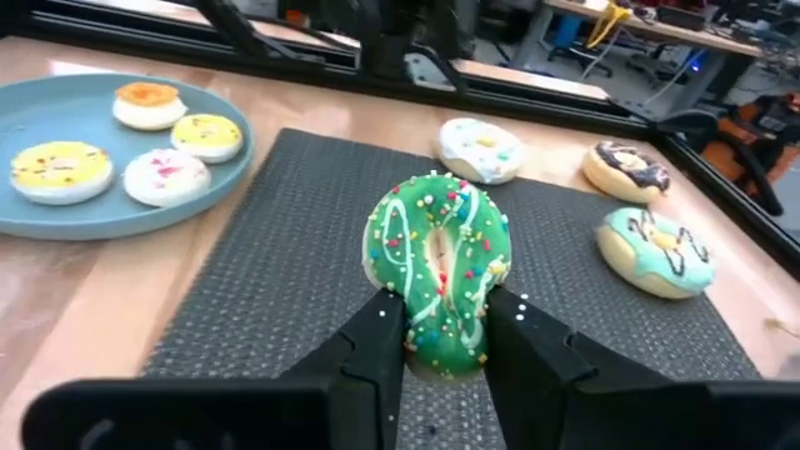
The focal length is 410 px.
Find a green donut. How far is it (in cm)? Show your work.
Position in the image: (438, 275)
Edges: (410, 352), (456, 176)
Apparent span = sqrt((456 - 410)^2 + (352 - 176)^2) = 182 px
Physical span ≈ 4.3 cm
Depth = focal length * physical span / apparent span = 410 * 4.3 / 182 = 9.7 cm
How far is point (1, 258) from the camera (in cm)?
20.5
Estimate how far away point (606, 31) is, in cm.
186.9
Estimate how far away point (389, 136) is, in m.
0.385
